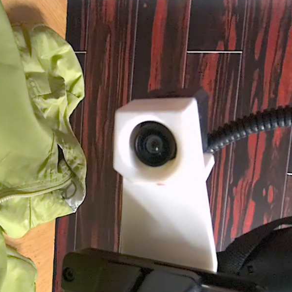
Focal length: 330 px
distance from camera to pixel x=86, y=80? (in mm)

About 779 mm.

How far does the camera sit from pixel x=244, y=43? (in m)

About 0.762 m.

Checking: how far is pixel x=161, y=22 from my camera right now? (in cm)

About 77.6 cm.

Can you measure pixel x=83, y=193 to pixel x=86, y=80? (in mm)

About 367 mm.

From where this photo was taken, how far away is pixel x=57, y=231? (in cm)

About 76.1 cm.

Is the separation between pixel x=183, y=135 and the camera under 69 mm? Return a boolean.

False

